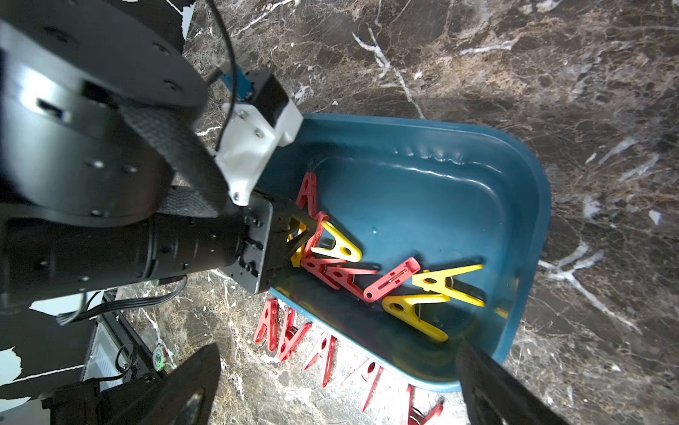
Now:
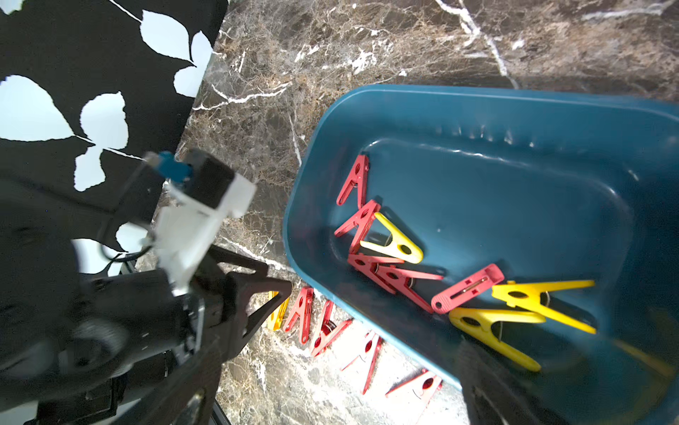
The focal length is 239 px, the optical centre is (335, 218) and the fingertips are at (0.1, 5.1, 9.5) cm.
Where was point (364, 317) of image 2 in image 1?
[319, 319]
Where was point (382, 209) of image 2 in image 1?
[329, 218]
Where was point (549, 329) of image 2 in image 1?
[453, 306]
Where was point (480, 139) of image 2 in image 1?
[397, 154]
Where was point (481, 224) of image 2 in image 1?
[403, 223]
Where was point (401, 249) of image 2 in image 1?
[344, 251]
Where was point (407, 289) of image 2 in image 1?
[349, 285]
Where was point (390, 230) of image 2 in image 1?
[334, 236]
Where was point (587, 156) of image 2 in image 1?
[469, 165]
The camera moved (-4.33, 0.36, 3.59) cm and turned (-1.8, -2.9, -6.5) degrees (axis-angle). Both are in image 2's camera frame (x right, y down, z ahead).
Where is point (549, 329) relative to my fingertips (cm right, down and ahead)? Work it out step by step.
In image 1: (453, 306)
Lens distortion: small
Corrected for the turn = (453, 306) rotated by (1.8, 2.9, 6.5) degrees = (456, 313)
Shift in x = 456 - 549 = -93 px
Pixels from centre = 456 - 335 = 121 px
Depth = (focal length * move right - pixels from centre * move ahead) / shift = (239 * (-4.33) - 121 * 3.59) / (-93) = (-1034.87 - 434.39) / (-93) = -1469.26 / (-93) = 15.8 cm
Right of the camera ≈ 14.3 cm
Down from the camera ≈ 6.8 cm
From the fingertips = (right, down, depth) - fingertips = (14.3, 6.8, 15.8) - (0.1, 5.1, 9.5) = (14.2, 1.7, 6.3) cm
Is that point where the fingertips would close? no
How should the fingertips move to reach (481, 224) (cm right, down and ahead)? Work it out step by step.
In image 1: (403, 223)
Lens distortion: small
Corrected for the turn = (403, 223) rotated by (1.8, 2.9, 6.5) degrees = (416, 224)
Shift in x = 416 - 481 = -65 px
Pixels from centre = 416 - 335 = 81 px
Depth = (focal length * move right - pixels from centre * move ahead) / shift = (239 * (-4.33) - 81 * 3.59) / (-65) = (-1034.87 - 290.79) / (-65) = -1325.66 / (-65) = 20.4 cm
Right of the camera = (x - centre x) * depth / focal length = (481 - 335) * 20.4 / 239 = 12.5 cm
Down from the camera = (y - centre y) * depth / focal length = (224 - 218) * 20.4 / 239 = 0.5 cm
From the fingertips = (right, down, depth) - fingertips = (12.5, 0.5, 20.4) - (0.1, 5.1, 9.5) = (12.4, -4.6, 10.9) cm
Is that point where the fingertips would close? no
